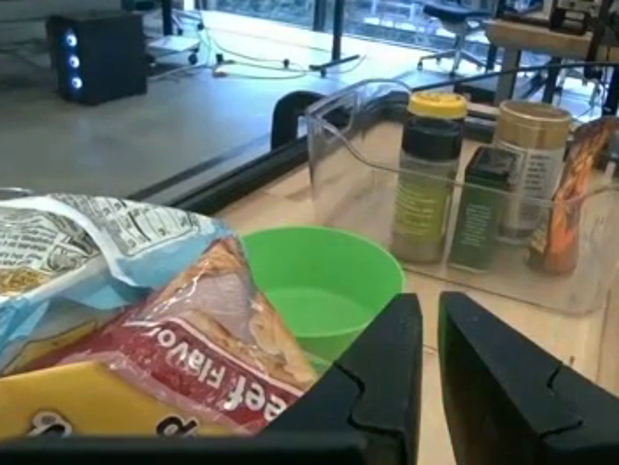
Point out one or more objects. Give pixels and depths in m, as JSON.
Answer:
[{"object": "bags", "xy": [32, 334], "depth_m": 0.169}]

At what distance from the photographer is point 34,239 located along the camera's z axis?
0.594 feet

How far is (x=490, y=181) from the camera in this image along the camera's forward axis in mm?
403

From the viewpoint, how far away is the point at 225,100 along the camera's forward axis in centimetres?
379.9

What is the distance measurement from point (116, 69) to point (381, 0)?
230.5 centimetres

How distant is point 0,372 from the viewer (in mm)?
166

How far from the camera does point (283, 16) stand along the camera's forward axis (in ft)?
17.31

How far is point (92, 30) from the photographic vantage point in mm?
3420

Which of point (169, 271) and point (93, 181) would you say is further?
point (93, 181)

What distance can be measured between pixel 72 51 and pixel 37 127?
0.54m

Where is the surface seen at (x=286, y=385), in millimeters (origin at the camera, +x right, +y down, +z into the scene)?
(-6, 42, 160)

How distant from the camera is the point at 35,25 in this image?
363.9 cm

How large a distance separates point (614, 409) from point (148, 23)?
5.44m

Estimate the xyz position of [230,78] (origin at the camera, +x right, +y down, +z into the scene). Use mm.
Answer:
(-571, -1151, 4300)

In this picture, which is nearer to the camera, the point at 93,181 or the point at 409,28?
the point at 93,181

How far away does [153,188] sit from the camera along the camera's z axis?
258.1cm

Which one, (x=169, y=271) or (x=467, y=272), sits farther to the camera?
(x=467, y=272)

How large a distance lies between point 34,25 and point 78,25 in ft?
1.53
